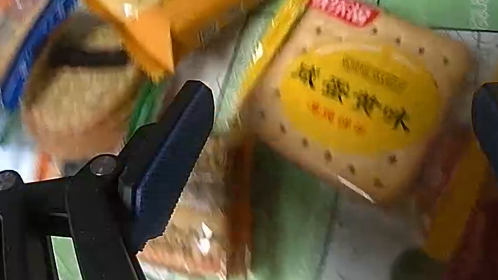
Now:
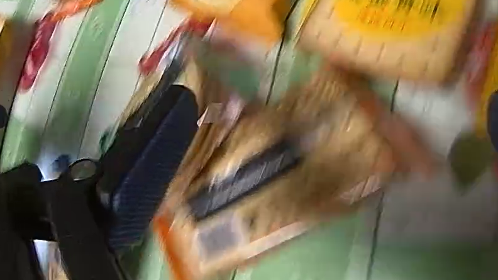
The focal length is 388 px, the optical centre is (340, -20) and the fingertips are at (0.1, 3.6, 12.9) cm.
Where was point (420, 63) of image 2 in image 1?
[372, 176]
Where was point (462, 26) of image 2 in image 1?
[428, 141]
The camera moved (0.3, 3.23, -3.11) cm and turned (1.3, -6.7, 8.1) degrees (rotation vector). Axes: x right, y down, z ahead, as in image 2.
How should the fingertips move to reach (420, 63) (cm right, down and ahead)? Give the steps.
In image 1: (372, 176)
Lens distortion: too large to triangulate
Depth ≈ 14.1 cm
Right of the camera = (x − centre x) × depth / focal length = (420 − 340) × 14.1 / 388 = 2.9 cm
Down from the camera = (y − centre y) × depth / focal length = (63 − (-20)) × 14.1 / 388 = 3.0 cm
From the fingertips = (right, down, depth) − fingertips = (2.9, 3.0, 14.1) − (0.1, 3.6, 12.9) = (2.8, -0.6, 1.2) cm
Between the fingers? maybe
